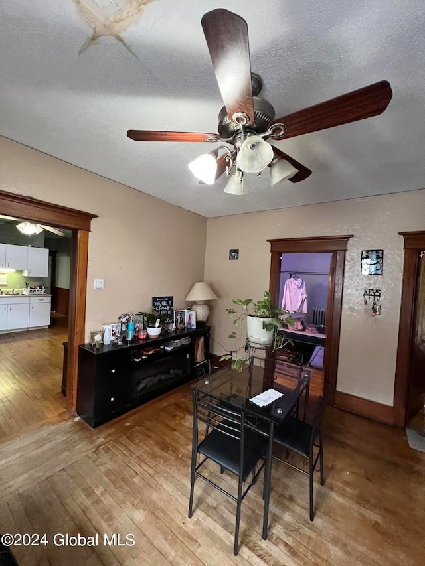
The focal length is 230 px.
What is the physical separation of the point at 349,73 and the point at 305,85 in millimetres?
191

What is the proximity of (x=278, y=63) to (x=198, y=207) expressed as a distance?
2332mm

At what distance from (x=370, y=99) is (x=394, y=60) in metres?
0.47

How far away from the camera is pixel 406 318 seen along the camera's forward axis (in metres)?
2.44

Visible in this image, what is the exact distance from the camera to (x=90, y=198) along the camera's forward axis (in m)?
2.41

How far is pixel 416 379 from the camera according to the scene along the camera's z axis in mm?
2701

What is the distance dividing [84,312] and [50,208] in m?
1.05

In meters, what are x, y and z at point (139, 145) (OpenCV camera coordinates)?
(-0.57, -1.07, 1.81)

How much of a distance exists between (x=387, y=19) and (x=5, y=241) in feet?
24.2

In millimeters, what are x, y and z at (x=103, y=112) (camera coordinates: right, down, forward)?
(-680, -1063, 1451)

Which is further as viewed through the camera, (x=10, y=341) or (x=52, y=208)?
(x=10, y=341)

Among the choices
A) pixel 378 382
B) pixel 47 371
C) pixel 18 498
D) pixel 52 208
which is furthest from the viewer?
pixel 47 371

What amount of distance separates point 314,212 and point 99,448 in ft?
11.2

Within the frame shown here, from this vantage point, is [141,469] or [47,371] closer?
[141,469]

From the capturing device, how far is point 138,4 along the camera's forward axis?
0.87 meters

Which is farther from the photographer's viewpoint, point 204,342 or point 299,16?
point 204,342

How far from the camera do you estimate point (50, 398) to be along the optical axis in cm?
268

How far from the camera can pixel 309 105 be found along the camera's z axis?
1327 mm

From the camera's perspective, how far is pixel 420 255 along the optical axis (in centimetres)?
243

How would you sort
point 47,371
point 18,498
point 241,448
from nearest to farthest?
point 241,448 → point 18,498 → point 47,371

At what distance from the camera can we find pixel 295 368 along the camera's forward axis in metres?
2.21

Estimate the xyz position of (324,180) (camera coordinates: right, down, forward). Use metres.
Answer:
(1.08, -0.99, 2.26)

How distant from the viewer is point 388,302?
100.0 inches
